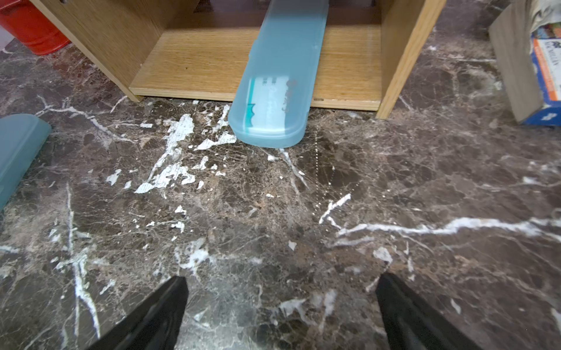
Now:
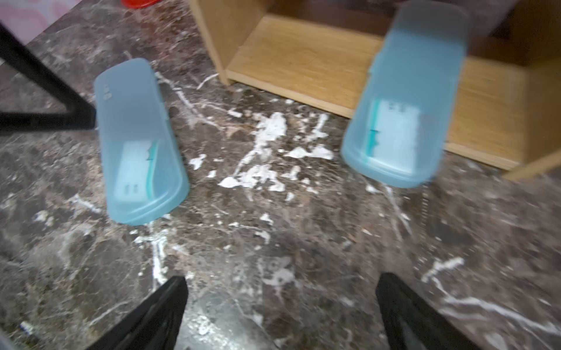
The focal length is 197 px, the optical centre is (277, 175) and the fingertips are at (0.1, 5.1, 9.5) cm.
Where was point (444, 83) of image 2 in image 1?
[307, 51]
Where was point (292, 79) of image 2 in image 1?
[189, 81]
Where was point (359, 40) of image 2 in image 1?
[247, 34]
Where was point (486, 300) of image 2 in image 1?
[371, 222]
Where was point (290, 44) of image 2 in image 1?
[186, 51]
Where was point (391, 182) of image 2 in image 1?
[272, 144]
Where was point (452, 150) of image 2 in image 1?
[331, 106]
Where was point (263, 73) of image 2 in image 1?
[163, 82]
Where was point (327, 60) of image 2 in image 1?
[219, 58]
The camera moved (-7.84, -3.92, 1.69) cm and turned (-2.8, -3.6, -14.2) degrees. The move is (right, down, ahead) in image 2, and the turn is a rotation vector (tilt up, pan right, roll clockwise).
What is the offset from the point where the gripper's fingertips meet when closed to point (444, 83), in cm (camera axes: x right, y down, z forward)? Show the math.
Match in image 1: (307, 51)
Lens distortion: small
Without the rotation = (307, 51) rotated by (2.8, 3.6, 14.2) degrees = (353, 48)
Shift in x = 353 - 444 = -91 px
Pixels from centre = 353 - 277 = 76 px
Depth = (focal length * move right - pixels from centre * move ahead) / shift = (197 * (-7.84) - 76 * 1.69) / (-91) = (-1544.48 - 128.44) / (-91) = -1672.92 / (-91) = 18.4 cm
Right of the camera ~ 15.6 cm
Down from the camera ~ -8.0 cm
Offset = (right, down, depth) - fingertips = (15.6, -8.0, 18.4) - (0.1, 5.1, 9.5) = (15.5, -13.1, 8.9) cm
Between the fingers? no
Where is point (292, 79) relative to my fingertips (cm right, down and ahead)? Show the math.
Match in image 1: (189, 81)
Lens distortion: small
Without the rotation = (189, 81) rotated by (2.8, 3.6, 14.2) degrees = (228, 54)
Shift in x = 228 - 292 = -64 px
Pixels from centre = 228 - 277 = -49 px
Depth = (focal length * move right - pixels from centre * move ahead) / shift = (197 * (-7.84) - (-49) * 1.69) / (-64) = (-1544.48 - (-82.81)) / (-64) = -1461.67 / (-64) = 22.8 cm
Right of the camera ~ 1.6 cm
Down from the camera ~ -10.4 cm
Offset = (right, down, depth) - fingertips = (1.6, -10.4, 22.8) - (0.1, 5.1, 9.5) = (1.5, -15.5, 13.3) cm
Between the fingers? no
